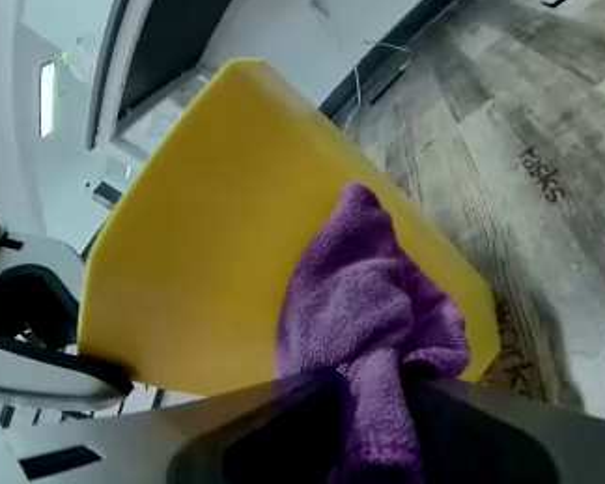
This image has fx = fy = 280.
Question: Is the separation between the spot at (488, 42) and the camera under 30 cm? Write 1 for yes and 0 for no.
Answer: 0

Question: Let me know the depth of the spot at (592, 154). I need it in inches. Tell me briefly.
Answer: The z-distance from the camera to the spot at (592, 154) is 7.5 in.

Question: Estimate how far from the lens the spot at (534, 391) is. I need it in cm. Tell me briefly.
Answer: The camera sees the spot at (534, 391) at a depth of 16.5 cm.

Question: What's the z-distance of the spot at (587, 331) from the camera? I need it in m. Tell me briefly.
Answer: The estimated depth of the spot at (587, 331) from the camera is 0.146 m.

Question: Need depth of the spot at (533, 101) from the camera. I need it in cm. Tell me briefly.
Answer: The spot at (533, 101) appears at a camera distance of 29.5 cm.

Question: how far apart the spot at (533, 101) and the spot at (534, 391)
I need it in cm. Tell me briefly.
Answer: The spot at (533, 101) and the spot at (534, 391) are 38.8 cm apart.

